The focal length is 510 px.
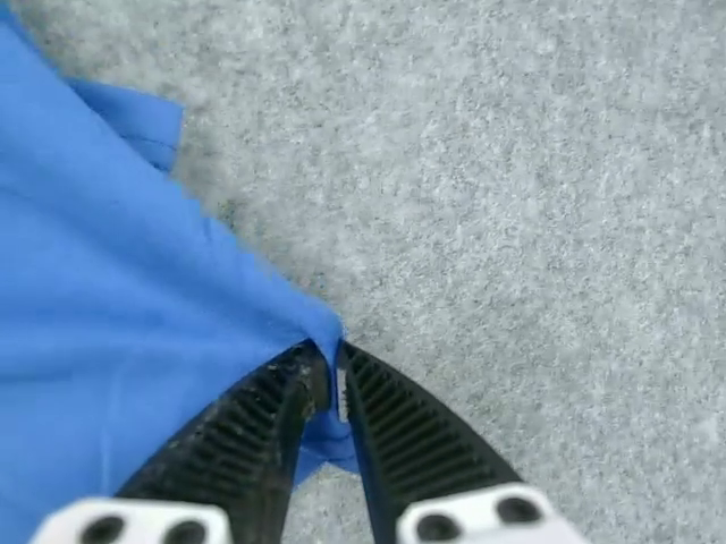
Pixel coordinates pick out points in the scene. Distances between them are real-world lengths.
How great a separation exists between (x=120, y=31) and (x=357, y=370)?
0.403ft

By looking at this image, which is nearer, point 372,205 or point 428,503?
point 428,503

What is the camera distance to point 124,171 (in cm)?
12.8

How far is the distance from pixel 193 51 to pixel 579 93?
5.75 inches

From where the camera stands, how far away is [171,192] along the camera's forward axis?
5.13 inches

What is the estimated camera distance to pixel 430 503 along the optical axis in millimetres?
75

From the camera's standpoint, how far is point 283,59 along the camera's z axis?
16.9cm

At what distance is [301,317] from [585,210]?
0.139m

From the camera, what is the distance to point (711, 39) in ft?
0.721

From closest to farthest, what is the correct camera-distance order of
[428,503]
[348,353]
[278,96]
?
[428,503]
[348,353]
[278,96]

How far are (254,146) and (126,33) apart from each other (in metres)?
0.049

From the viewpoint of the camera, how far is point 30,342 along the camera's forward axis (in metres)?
0.138

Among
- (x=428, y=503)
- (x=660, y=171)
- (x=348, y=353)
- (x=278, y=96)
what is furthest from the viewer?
(x=660, y=171)

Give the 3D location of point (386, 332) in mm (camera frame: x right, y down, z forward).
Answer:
(11, 26, 196)

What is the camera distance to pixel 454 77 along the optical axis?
0.188 meters

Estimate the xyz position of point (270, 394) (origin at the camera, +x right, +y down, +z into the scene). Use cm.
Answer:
(-1.8, 2.7, 10.7)

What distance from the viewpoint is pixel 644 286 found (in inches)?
9.10

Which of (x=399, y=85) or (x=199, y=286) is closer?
(x=199, y=286)

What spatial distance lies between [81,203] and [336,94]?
0.089 metres

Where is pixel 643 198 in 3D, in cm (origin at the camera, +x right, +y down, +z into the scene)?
(12.4, -2.8, 22.4)

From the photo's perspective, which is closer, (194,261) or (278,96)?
(194,261)

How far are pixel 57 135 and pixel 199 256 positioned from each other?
1.73 inches

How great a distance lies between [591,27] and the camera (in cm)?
20.3
